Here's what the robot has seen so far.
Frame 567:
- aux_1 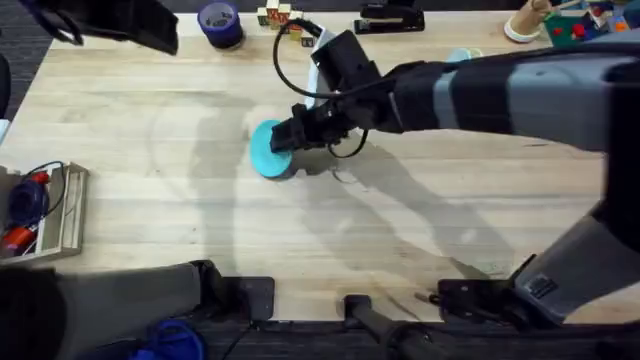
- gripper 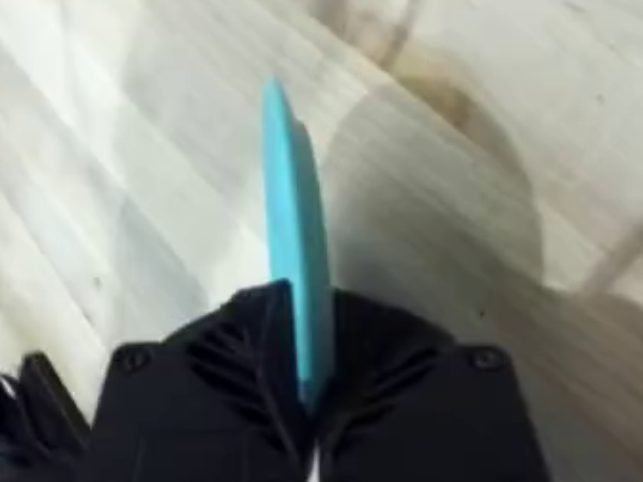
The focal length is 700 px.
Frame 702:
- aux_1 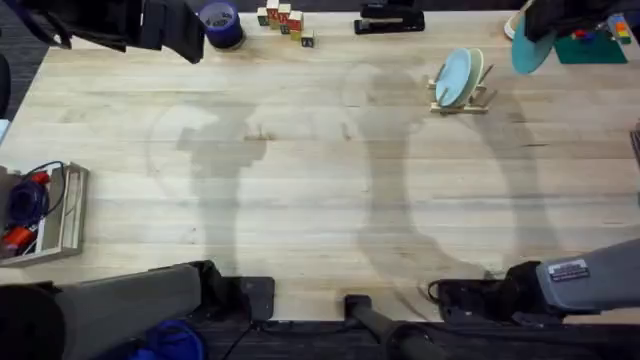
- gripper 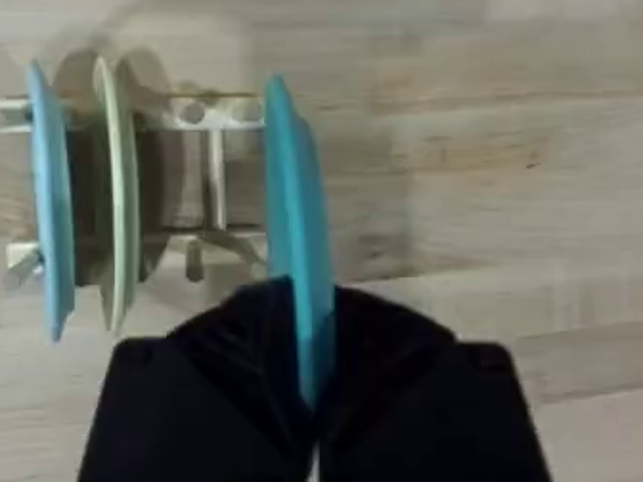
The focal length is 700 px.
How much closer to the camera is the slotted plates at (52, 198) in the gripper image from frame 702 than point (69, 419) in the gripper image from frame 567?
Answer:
18.0 centimetres
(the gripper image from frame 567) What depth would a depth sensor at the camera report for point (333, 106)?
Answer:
roughly 26.0 centimetres
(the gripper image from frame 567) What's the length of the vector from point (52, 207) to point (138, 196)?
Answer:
roughly 9.6 centimetres
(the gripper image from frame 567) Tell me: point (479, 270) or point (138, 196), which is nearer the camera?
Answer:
point (479, 270)
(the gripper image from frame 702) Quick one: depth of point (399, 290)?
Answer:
roughly 39.7 centimetres
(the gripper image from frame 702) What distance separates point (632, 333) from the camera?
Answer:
roughly 43.9 centimetres
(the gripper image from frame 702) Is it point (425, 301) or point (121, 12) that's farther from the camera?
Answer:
point (425, 301)
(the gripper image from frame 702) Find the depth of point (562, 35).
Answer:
roughly 39.5 centimetres
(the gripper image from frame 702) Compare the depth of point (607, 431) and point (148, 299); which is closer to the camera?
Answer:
point (148, 299)
